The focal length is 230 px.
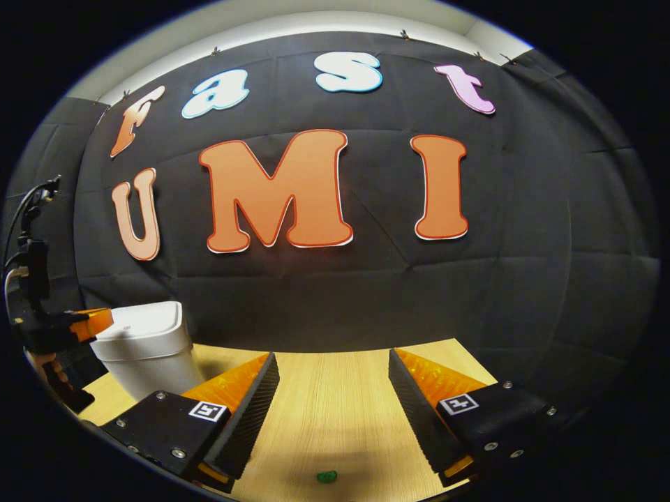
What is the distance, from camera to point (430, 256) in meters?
0.52

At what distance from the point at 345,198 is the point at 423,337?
0.49 m

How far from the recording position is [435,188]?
48.6 centimetres

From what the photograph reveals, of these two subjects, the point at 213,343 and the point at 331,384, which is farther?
the point at 213,343

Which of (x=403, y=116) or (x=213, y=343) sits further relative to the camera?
(x=213, y=343)

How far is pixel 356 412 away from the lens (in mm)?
327

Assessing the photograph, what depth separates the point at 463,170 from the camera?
18.61 inches

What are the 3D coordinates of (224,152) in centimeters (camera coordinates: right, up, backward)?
(-28.3, 29.5, -47.8)

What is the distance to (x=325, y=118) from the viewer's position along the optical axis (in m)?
0.46

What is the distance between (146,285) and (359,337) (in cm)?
74.9

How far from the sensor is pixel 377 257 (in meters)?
0.53

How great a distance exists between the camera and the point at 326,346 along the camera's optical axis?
588 millimetres

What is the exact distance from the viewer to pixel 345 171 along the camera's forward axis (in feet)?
1.60

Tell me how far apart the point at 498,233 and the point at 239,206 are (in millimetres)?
697

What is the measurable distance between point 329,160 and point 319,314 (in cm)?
43.8

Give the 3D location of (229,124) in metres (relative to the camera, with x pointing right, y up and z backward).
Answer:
(-0.283, 0.398, -0.470)

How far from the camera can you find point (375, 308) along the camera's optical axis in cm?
55.7

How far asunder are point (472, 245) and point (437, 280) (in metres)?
0.14

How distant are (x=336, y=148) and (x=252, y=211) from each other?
26.2 centimetres

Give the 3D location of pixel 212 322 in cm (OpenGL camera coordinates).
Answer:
(-37.9, -25.1, -58.8)
